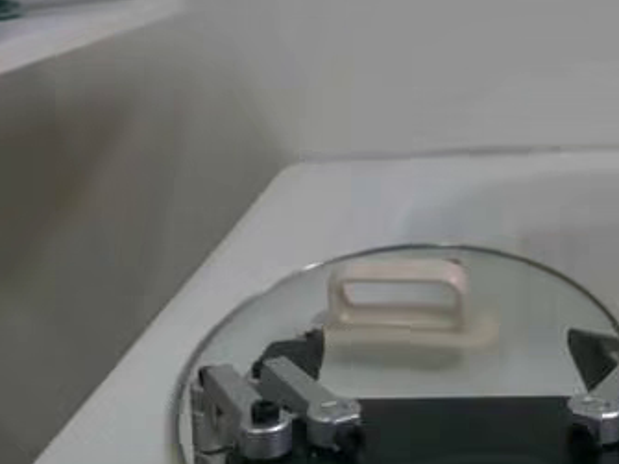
**Is the spot at pixel <444, 158> less than 100 centimetres from the camera?
Options: No | Yes**
Yes

**Calculate the distance from the spot at pixel <52, 224> to the spot at pixel <444, 158>.
Options: 27 centimetres | 220 centimetres | 55 centimetres | 110 centimetres**
55 centimetres

**distance camera the spot at pixel <100, 178>
Options: 50 centimetres | 235 centimetres | 84 centimetres | 141 centimetres**
84 centimetres

